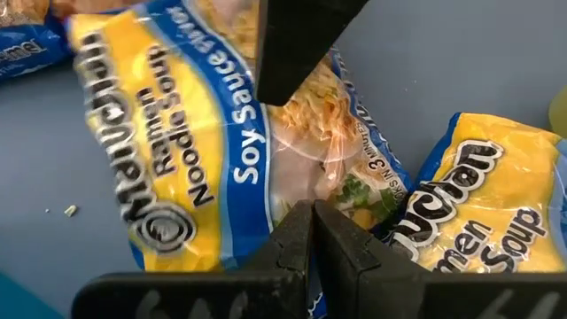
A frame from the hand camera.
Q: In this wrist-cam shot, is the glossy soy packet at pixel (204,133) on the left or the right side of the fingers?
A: Left, no doubt.
